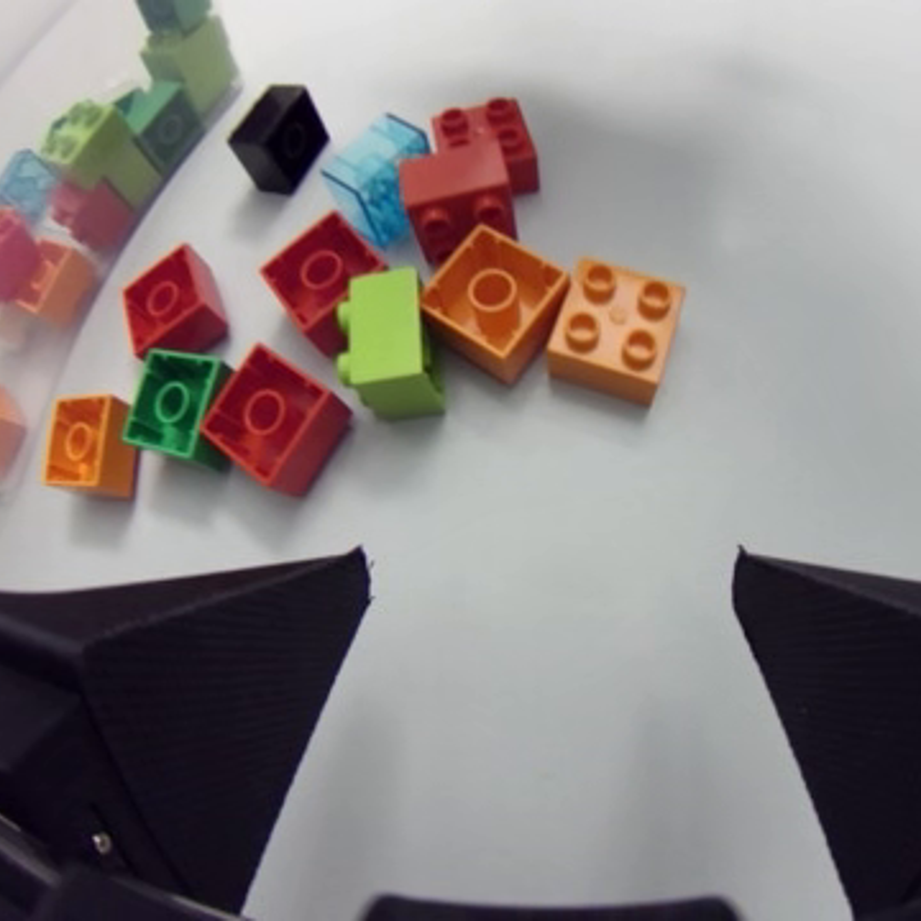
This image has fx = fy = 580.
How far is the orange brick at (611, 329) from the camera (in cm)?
15.5
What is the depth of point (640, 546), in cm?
15.6
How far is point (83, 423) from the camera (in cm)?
15.0
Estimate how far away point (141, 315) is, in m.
0.167
